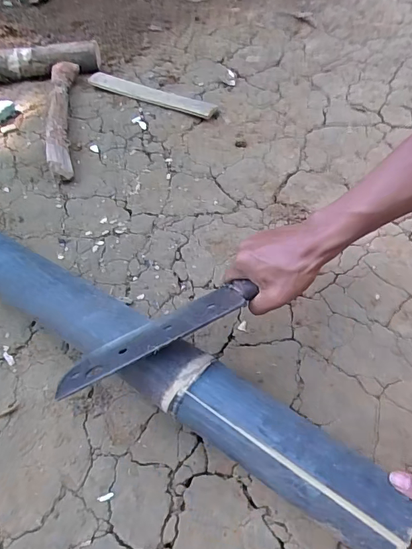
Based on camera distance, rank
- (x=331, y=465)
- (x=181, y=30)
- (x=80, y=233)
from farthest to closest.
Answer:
(x=181, y=30) → (x=80, y=233) → (x=331, y=465)

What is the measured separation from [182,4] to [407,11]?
1.962ft

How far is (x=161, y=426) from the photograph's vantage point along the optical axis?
0.480 metres

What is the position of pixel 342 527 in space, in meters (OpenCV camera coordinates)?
(0.122, 0.226, 0.355)

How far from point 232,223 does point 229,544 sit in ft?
1.461

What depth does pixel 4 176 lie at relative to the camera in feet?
2.536

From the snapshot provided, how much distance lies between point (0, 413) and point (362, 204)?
490mm

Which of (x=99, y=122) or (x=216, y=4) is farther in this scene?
(x=216, y=4)

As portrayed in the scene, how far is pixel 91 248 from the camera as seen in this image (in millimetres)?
655

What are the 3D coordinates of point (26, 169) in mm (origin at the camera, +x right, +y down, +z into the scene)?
(-347, -202, 785)

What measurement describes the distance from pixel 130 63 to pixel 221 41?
23.3cm

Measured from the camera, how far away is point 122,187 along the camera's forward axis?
73.6 cm

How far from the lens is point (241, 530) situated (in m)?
0.414

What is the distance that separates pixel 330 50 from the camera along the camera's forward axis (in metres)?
0.923

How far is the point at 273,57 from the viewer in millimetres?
930

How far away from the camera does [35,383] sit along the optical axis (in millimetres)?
528

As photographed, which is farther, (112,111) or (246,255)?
(112,111)

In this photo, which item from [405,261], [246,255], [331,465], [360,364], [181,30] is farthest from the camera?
[181,30]

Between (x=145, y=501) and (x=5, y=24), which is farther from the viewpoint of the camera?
(x=5, y=24)

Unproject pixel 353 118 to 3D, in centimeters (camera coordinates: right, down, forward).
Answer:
(29.0, -30.6, 79.4)

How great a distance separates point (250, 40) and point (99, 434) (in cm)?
96.8

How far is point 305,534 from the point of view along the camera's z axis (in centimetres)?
40.7

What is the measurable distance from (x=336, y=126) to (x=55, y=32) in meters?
0.845
